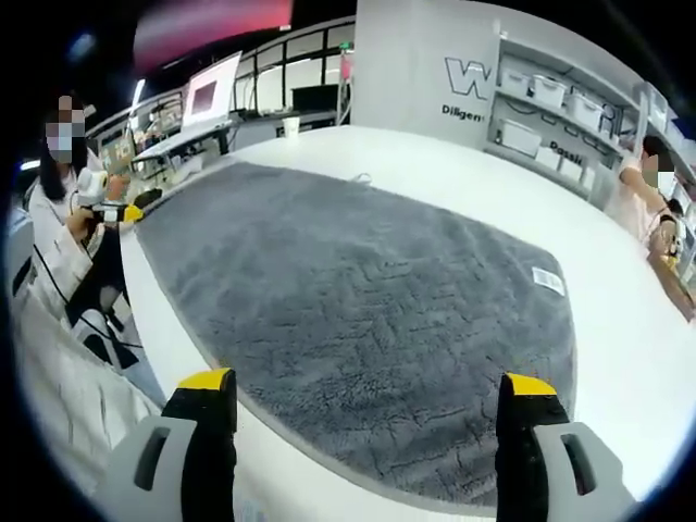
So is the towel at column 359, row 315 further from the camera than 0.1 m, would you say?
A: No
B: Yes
B

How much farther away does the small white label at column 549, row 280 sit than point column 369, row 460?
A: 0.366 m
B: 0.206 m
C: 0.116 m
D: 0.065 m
C

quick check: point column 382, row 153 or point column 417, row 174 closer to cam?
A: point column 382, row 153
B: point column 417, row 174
B

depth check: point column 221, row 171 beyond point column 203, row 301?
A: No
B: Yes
B

